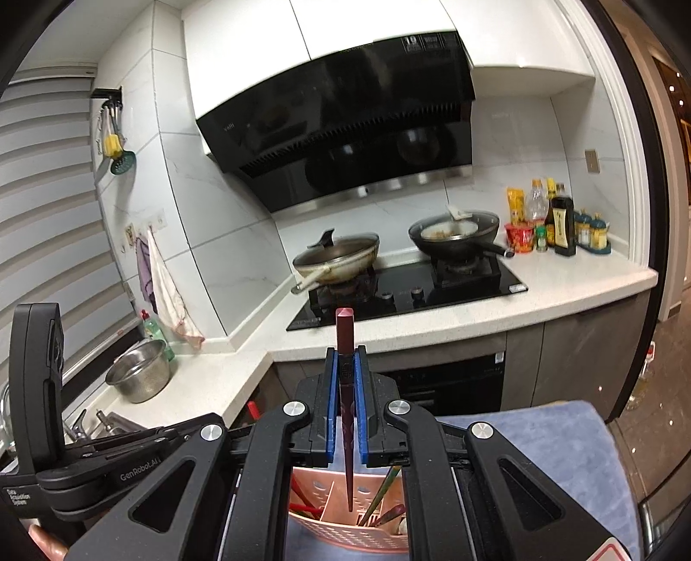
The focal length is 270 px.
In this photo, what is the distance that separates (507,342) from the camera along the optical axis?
0.615 metres

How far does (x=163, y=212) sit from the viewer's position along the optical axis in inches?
25.89

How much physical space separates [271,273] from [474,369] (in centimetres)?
87.7

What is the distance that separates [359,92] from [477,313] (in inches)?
27.68

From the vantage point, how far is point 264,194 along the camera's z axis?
40.88 inches

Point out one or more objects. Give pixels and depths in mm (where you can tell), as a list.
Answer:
- blue towel (540, 453): 272 mm
- pink utensil holder (345, 533)
- dark maroon chopstick (344, 345): 116 mm

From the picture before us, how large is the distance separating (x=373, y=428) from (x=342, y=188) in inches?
41.39

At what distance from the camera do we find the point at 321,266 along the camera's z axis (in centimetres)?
83.0

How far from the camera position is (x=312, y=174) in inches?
38.19

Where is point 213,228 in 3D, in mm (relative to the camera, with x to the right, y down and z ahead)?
(-447, -205, 799)

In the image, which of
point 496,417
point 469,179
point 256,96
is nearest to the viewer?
point 496,417

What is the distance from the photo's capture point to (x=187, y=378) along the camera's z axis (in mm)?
702

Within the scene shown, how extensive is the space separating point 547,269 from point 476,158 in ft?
1.803

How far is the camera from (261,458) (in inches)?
2.11

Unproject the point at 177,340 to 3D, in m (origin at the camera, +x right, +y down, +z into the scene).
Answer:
(-0.644, 0.190, 0.856)

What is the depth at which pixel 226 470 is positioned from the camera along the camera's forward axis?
0.054 meters

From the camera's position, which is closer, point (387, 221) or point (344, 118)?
point (344, 118)

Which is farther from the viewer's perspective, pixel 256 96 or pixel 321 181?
pixel 321 181
